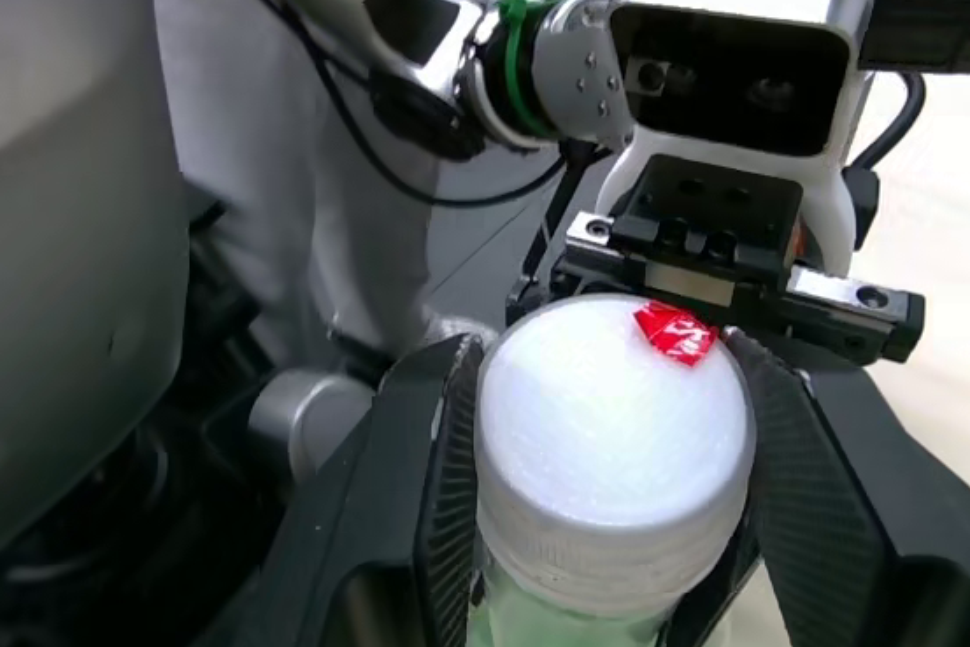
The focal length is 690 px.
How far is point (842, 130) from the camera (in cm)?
12.2
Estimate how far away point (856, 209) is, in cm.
17.4
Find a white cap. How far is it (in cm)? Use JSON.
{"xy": [616, 447], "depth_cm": 8.8}
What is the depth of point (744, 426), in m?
0.090
